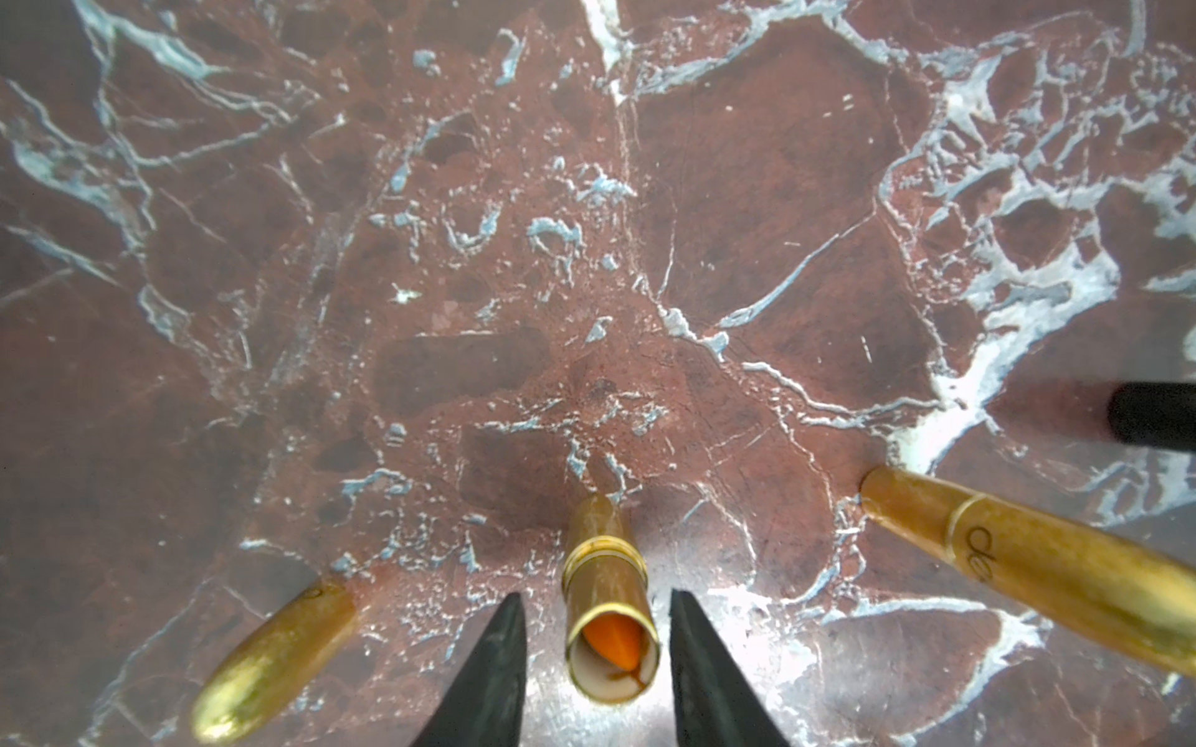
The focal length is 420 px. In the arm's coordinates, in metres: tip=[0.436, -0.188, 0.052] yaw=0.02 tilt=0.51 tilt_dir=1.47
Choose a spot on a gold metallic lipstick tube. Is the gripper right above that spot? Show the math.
Gold metallic lipstick tube: at (612, 644)
Where the gripper would land: (597, 608)
Offset right in the picture: about 0.002 m
Offset up in the picture: about 0.005 m, ignoring height (the point only appears below the landing spot because of the viewpoint)
Picture right, in the arm's axes = (cos(yaw), sin(yaw)) = (cos(0.02), sin(0.02)) = (1.000, 0.020)
Picture up, in the arm's axes = (-sin(yaw), cos(yaw)) = (-0.020, 1.000)
Move = offset right * picture right + offset up * picture up = 0.002 * (1.000, 0.020) + 0.005 * (-0.020, 1.000) = (0.002, 0.005) m
New position = tip + move = (0.436, -0.188) + (0.002, 0.005) = (0.438, -0.183) m
Length of the move = sqrt(0.002^2 + 0.005^2) = 0.005 m
Lined up (within 0.02 m)? 0.005 < 0.02, so yes
